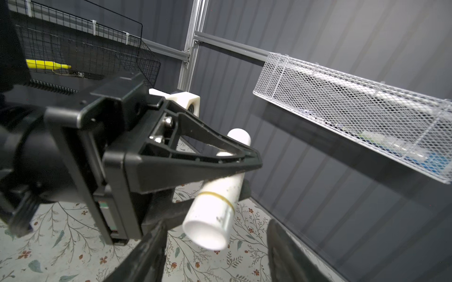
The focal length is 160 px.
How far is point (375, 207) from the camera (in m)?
0.406
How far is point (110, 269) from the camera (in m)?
0.314
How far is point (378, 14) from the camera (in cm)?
36.1
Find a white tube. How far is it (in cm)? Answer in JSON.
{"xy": [209, 218], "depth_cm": 7.8}
